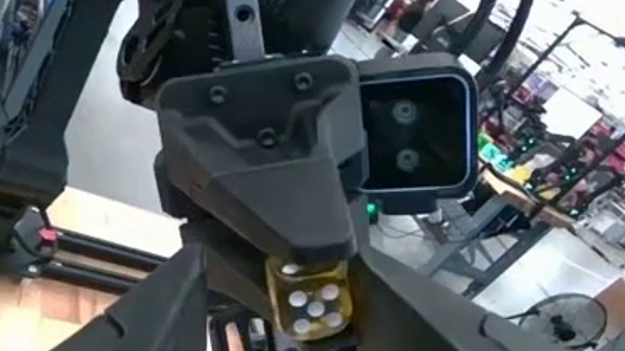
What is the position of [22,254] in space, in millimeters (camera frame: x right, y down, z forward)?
(-333, 91, 590)

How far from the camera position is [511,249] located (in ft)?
12.292

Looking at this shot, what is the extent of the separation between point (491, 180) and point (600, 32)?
60.82 inches

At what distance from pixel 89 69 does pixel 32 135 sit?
0.093 meters

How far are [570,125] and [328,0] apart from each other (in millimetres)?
4169

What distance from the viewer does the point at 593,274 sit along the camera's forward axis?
416.7 cm

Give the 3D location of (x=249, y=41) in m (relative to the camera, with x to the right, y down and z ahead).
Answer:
(-0.022, -0.046, 0.184)

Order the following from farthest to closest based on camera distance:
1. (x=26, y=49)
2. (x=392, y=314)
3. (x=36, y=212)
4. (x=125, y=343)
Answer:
1. (x=26, y=49)
2. (x=36, y=212)
3. (x=392, y=314)
4. (x=125, y=343)

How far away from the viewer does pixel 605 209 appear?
13.847 feet

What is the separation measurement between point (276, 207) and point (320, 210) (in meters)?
0.010

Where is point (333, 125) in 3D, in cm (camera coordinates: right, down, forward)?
(0.6, -1.5, 16.8)

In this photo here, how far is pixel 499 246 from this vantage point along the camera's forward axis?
3809 mm

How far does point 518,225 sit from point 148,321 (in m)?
3.878

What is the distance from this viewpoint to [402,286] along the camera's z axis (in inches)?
3.45

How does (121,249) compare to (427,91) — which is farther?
(121,249)

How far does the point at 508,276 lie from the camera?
4.037m

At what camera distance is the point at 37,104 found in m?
0.510

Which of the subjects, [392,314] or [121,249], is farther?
[121,249]

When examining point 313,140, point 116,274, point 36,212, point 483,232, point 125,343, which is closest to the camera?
point 125,343

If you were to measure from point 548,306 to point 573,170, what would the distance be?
0.885 metres

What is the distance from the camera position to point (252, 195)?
0.438ft

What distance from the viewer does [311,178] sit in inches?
5.49
